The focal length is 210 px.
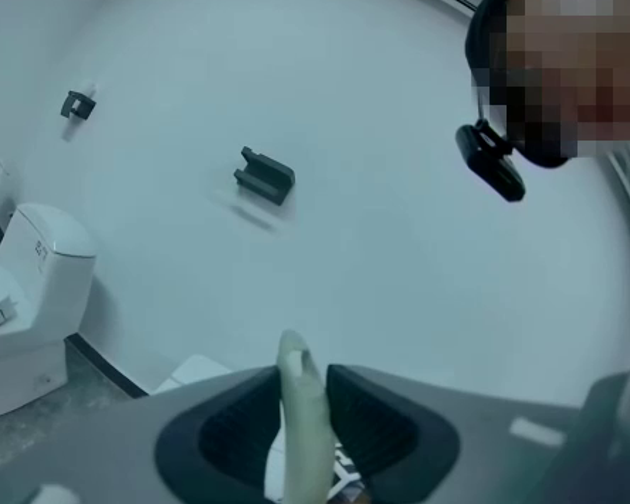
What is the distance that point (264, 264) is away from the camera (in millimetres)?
660

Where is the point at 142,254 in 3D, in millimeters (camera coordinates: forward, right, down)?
(640, -625, 5)

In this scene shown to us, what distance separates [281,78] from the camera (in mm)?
664

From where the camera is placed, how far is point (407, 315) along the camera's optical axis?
2.215ft

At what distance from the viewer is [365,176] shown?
67.3cm

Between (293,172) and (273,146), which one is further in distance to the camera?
(273,146)

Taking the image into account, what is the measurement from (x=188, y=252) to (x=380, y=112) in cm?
82.7

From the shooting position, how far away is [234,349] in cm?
65.2

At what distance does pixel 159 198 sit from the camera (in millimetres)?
645

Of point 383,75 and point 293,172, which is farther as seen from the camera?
point 383,75

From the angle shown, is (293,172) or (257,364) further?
(257,364)

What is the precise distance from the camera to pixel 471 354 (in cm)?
68.2

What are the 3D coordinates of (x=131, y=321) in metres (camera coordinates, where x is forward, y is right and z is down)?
(0.634, -0.707, 0.265)

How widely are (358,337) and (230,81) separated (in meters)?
1.036

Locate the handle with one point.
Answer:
(300, 447)

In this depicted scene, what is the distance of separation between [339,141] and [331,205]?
8.79 inches

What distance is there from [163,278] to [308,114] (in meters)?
0.764

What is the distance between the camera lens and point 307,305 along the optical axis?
664 mm
